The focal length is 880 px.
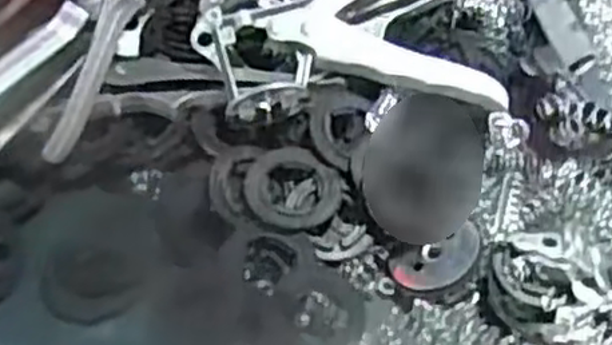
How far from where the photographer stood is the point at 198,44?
1.566ft

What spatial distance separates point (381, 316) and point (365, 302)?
0.01 metres

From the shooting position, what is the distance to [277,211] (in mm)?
435

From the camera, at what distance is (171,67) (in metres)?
0.50

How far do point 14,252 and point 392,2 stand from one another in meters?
0.24

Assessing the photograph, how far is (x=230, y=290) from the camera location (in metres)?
0.42

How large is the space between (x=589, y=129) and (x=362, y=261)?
0.454 ft

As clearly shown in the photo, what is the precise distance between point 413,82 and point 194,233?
14.2 centimetres

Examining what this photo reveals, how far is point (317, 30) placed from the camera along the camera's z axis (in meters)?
0.47

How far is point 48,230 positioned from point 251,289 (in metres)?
0.11

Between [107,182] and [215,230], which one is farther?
[107,182]

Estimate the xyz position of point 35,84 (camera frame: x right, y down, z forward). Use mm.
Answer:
(-139, -45, 471)

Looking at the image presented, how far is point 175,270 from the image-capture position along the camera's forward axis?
0.43 metres

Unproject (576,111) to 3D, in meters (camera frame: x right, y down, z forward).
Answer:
(0.143, -0.032, 0.456)

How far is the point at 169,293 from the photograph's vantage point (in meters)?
0.43

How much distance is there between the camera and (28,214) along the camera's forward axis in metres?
0.46

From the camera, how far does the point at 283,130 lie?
0.48 metres

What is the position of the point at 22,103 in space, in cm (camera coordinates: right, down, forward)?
(-14.6, -3.5, 47.0)

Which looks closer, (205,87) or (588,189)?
(588,189)

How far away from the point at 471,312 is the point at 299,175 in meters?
0.11
